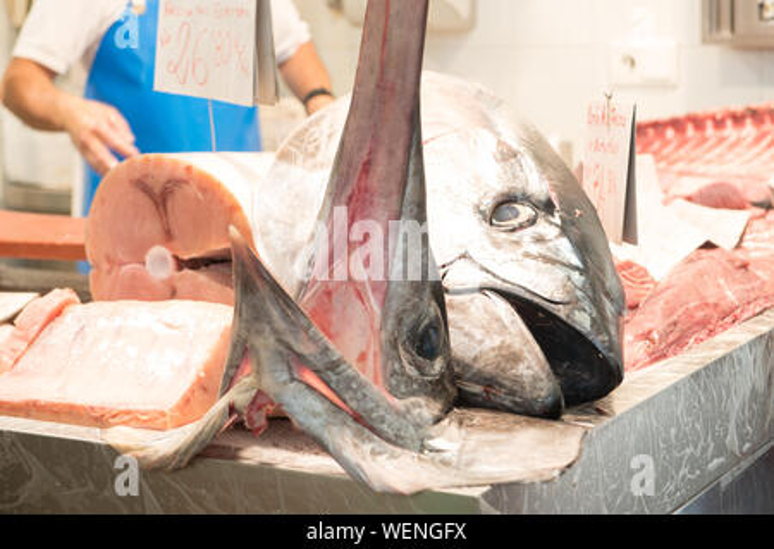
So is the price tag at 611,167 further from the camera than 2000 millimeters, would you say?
yes
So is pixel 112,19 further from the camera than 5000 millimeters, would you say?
no
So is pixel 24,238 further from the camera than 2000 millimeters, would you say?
yes
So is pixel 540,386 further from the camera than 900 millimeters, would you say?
yes
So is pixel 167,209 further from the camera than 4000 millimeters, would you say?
no
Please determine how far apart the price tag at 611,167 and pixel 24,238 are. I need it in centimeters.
around 91 centimeters
